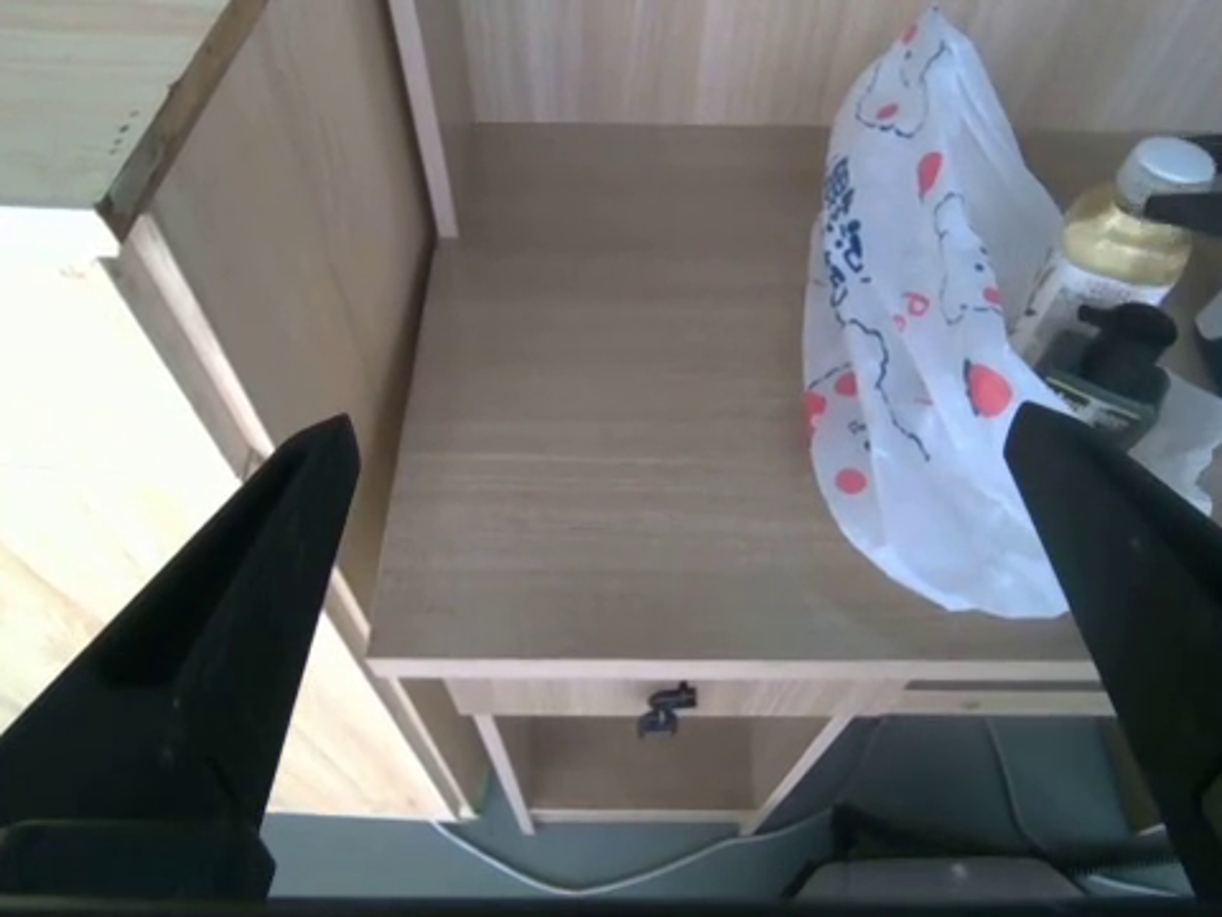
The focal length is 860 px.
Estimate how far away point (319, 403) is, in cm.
45.4
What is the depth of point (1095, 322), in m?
0.428
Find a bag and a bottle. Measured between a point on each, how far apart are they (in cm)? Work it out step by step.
Bag: pixel (938, 225), depth ≈ 44.6 cm
Bottle: pixel (1118, 255), depth ≈ 43.9 cm
Gap in the image plane ≈ 9.3 cm
Depth gap = 44.6 − 43.9 = 0.7 cm
Distance = √(gap in the image plane² + depth gap²) = √(9.3² + 0.7²) = 9.3 cm
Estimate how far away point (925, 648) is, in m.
0.464
